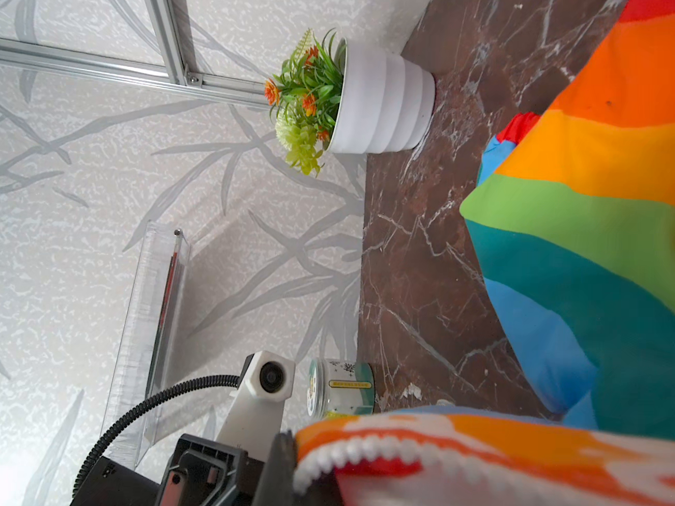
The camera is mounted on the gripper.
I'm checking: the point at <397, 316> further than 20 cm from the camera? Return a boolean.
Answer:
true
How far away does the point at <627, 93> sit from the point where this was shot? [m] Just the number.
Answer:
0.162
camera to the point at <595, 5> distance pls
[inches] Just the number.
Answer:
9.4
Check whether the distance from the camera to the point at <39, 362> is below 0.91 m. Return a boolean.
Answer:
true
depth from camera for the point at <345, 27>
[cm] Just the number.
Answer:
57.5
